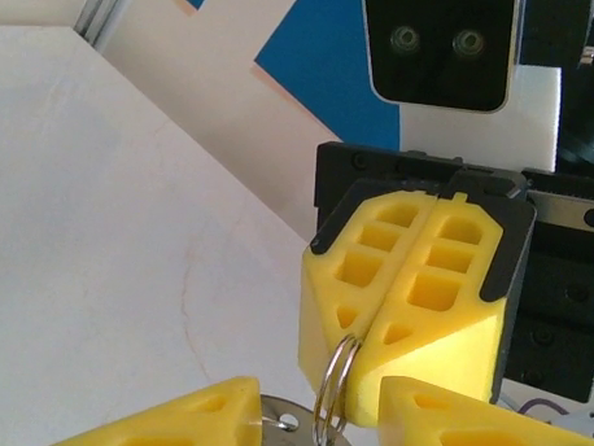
depth of the surface at (7,125) (cm)	52.0
the surface at (21,364) to the surface at (528,30) dist (cm)	37.5
the surface at (21,364) depth from viewpoint (cm)	36.3
Euclidean the surface at (7,125)–the surface at (305,425) (cm)	53.2
depth reading for the surface at (122,47) (cm)	80.0
Distance (the surface at (122,47), the surface at (130,318)) (cm)	51.8
closer to viewer the surface at (130,318) vs the surface at (528,30)	surface at (528,30)
